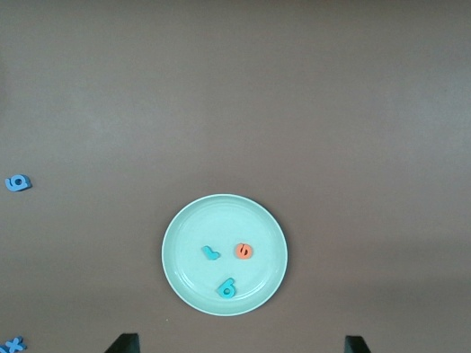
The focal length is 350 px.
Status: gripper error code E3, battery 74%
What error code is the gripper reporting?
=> The gripper is reporting error code E3.
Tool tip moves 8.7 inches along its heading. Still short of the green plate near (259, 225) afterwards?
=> yes
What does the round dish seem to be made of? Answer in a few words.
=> Probably plastic
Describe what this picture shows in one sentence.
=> A pale green plate holding two blue pieces and one orange piece, shaped like letters or numbers, sits on a plain grey-brown surface, with more blue pieces off to the left.
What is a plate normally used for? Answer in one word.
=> Eating
